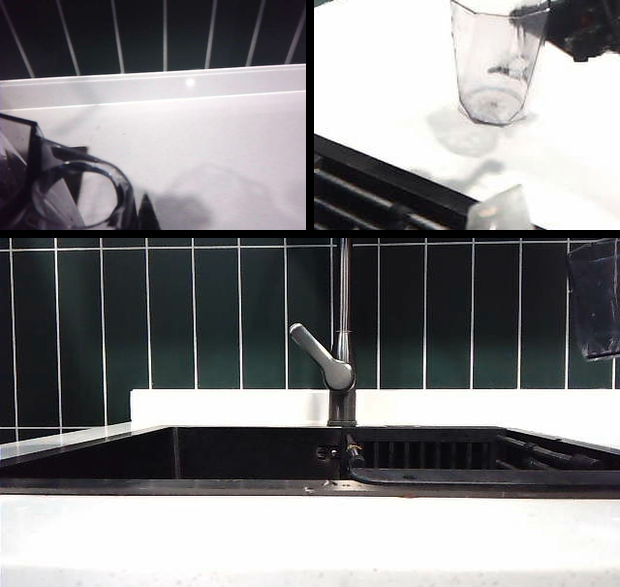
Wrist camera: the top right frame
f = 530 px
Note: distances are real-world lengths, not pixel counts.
the point at [495, 28]–the point at [315, 101] distance	28.7 cm
larger camera distance the point at [315, 101] or the point at [497, 84]	the point at [315, 101]
camera range to the point at [535, 115]	63.5 cm
larger camera distance the point at [603, 32] or the point at [550, 51]	the point at [550, 51]
estimated depth of the point at [495, 28]	39.1 cm
depth of the point at [442, 77]	69.0 cm
